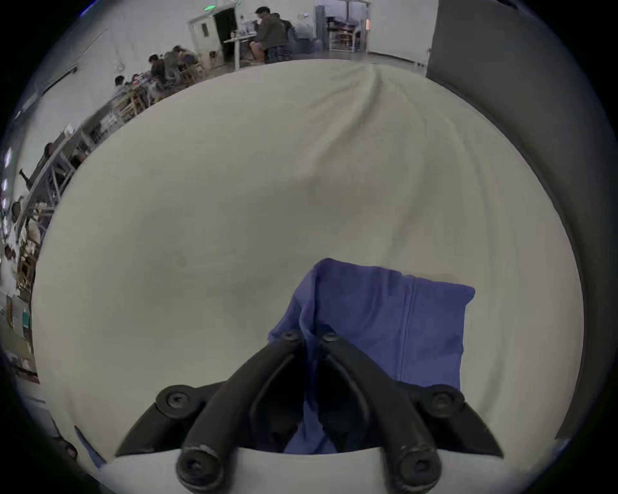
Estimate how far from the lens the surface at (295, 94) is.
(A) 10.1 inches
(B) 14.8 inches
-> A
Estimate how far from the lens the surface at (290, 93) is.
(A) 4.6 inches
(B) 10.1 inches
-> B
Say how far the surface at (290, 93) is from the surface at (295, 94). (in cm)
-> 1.0 centimeters
